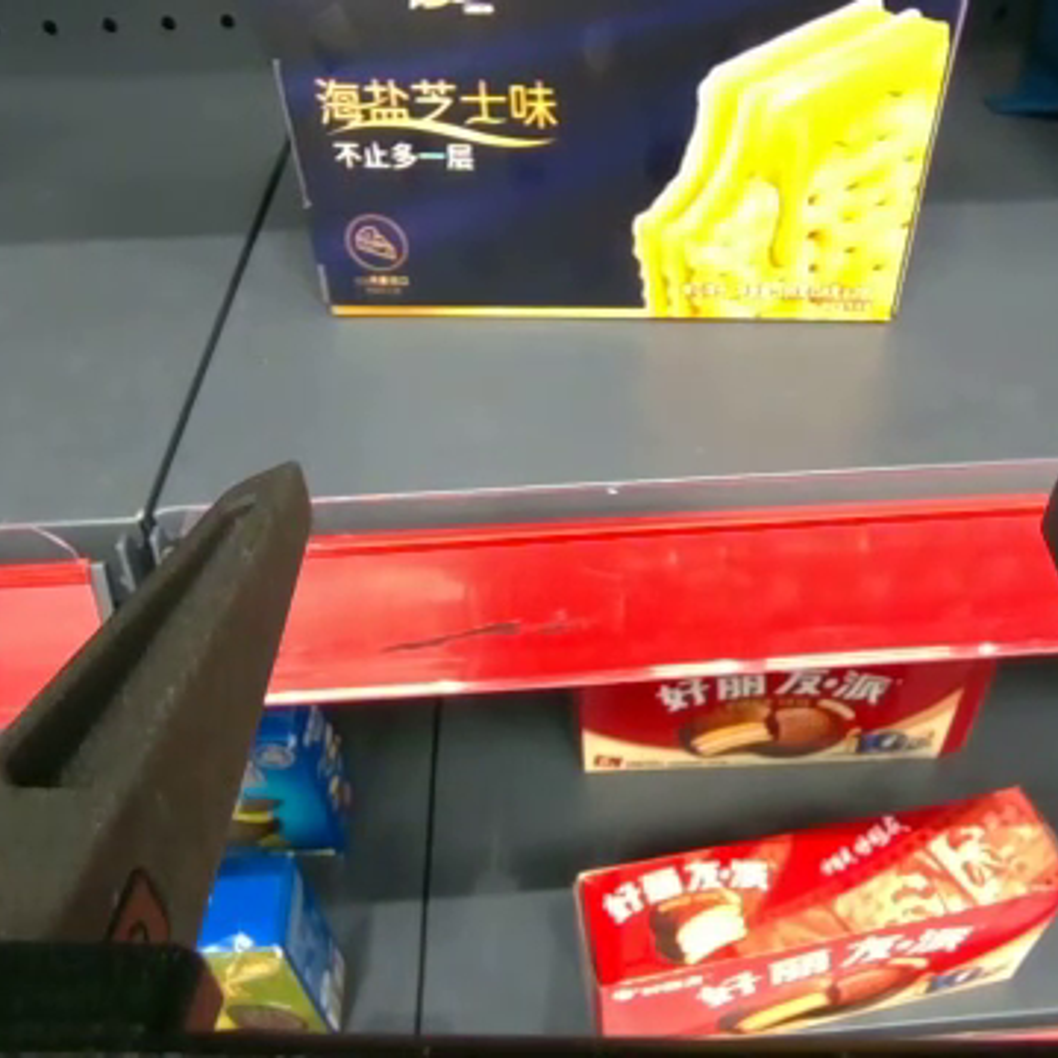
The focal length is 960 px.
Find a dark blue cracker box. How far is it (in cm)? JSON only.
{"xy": [621, 148], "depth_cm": 25.3}
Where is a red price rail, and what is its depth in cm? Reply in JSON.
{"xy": [653, 589], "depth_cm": 24.1}
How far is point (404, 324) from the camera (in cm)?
28.7
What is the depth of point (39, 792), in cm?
7.3
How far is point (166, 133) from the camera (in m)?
0.383
